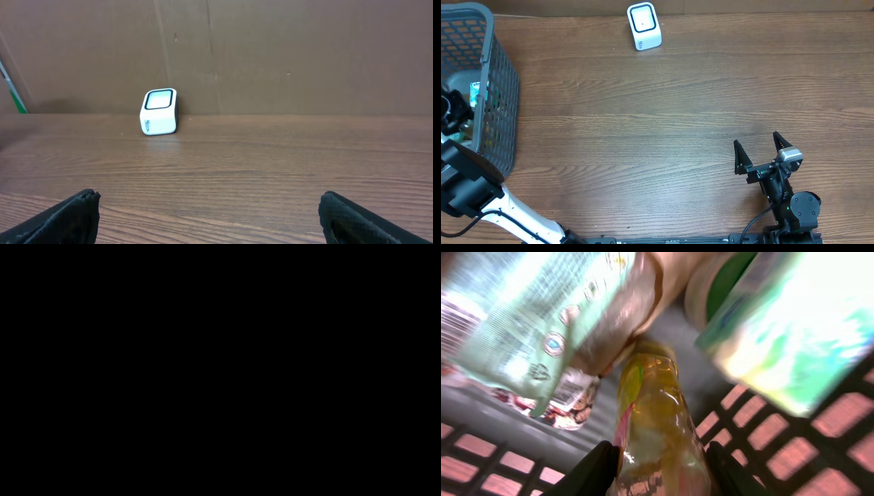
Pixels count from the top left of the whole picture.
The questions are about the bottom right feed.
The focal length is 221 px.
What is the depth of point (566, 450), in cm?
22.1
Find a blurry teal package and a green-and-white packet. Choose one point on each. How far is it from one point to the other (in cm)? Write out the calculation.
Blurry teal package: pixel (793, 327), depth ≈ 7.5 cm
Green-and-white packet: pixel (530, 313), depth ≈ 10.9 cm
Offset in the image plane ≈ 11.1 cm
Depth offset = 10.9 − 7.5 = 3.4 cm
Distance = √(offset in the image plane² + depth offset²) = √(11.1² + 3.4²) = 11.6 cm
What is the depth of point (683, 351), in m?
0.19
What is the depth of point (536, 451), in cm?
20.9
